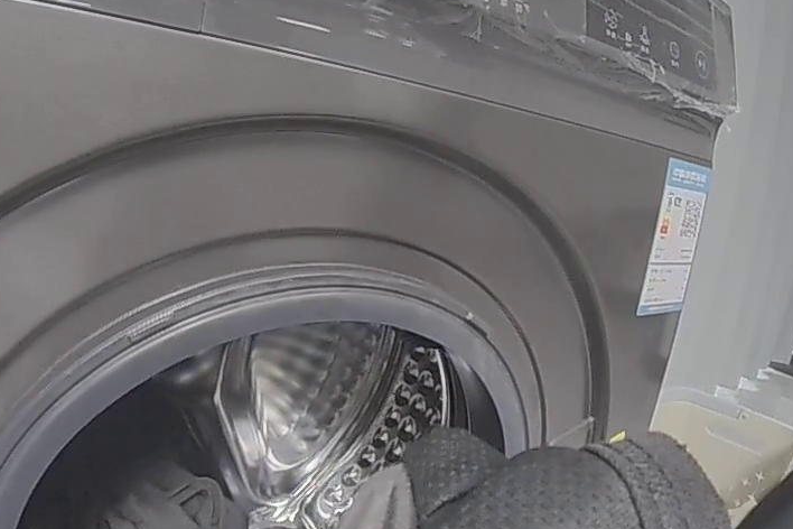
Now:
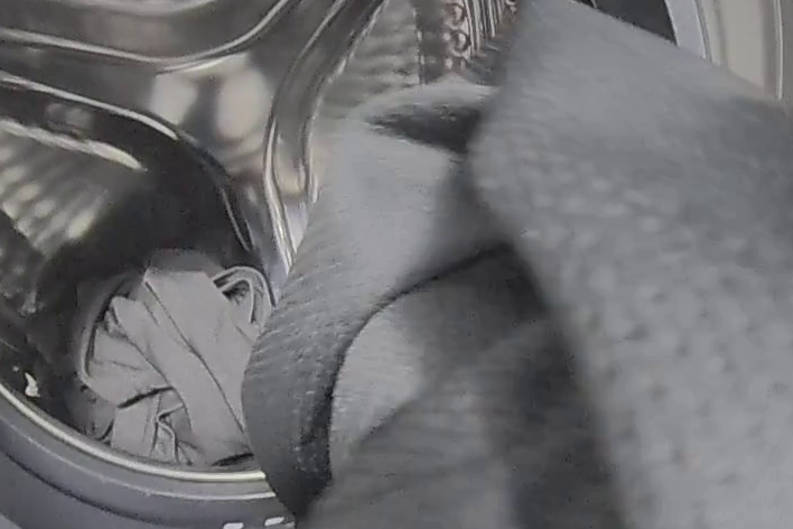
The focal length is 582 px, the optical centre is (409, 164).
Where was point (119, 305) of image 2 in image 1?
[113, 522]
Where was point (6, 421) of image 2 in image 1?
out of view
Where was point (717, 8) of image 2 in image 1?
[528, 358]
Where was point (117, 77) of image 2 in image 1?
hidden
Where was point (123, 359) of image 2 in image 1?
out of view
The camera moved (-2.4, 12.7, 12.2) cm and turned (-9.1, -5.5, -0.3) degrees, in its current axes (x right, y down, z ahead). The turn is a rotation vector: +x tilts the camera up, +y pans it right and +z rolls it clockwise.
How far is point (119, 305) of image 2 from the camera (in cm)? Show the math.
In image 1: (113, 522)
Lens distortion: too large to triangulate
Estimated depth ≈ 31.0 cm
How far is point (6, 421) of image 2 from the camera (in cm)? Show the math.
In image 1: out of view, so can't triangulate
Estimated depth ≈ 18.6 cm
